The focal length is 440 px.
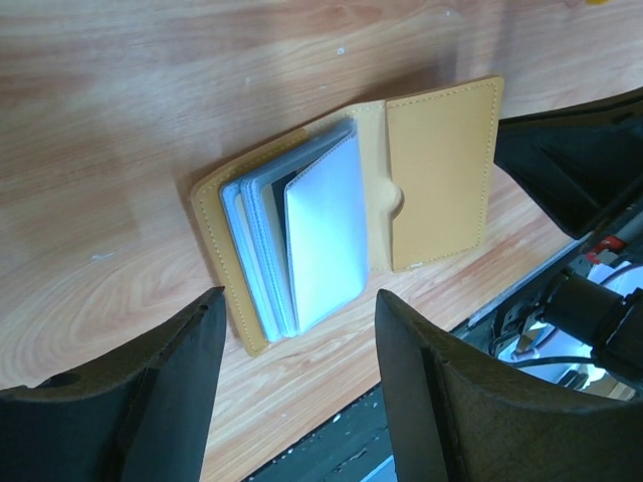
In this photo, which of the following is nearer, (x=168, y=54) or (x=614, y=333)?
(x=168, y=54)

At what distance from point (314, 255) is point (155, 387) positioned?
0.434ft

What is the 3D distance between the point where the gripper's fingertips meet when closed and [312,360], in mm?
136

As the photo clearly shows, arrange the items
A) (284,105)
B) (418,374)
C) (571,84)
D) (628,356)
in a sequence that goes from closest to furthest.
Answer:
(418,374), (284,105), (571,84), (628,356)

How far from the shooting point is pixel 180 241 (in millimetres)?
174

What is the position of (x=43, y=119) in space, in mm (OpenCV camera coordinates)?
(-83, -36, 126)

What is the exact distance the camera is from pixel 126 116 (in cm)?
14.0

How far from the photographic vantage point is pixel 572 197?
0.776 ft

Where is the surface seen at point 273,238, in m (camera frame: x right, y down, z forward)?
(-0.021, -0.001, 0.188)

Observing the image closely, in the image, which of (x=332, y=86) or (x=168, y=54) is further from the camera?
(x=332, y=86)

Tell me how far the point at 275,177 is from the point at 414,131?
0.074 meters

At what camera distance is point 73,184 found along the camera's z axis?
13.9cm

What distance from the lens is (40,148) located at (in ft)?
0.421

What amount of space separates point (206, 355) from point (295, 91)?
114mm

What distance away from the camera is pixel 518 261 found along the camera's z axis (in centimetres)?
42.0

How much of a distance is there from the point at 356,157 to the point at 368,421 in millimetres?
244

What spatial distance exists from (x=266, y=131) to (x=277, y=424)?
193 millimetres

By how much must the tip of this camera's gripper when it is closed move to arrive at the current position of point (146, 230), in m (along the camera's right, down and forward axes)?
(-0.059, -0.023, 0.013)

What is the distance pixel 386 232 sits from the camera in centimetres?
23.9

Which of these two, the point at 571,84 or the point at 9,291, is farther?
the point at 571,84

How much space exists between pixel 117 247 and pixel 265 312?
0.078 m

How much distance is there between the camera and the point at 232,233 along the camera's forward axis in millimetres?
182

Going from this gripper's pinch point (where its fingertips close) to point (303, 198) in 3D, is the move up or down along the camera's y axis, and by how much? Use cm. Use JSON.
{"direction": "up", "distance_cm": 3.7}

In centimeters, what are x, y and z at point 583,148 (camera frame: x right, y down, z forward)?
(13.0, -4.6, 22.0)

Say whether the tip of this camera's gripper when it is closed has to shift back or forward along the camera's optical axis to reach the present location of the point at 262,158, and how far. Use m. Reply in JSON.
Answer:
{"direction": "forward", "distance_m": 0.031}

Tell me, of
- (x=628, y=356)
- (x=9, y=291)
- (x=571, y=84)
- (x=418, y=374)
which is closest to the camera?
(x=418, y=374)

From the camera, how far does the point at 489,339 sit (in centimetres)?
45.5
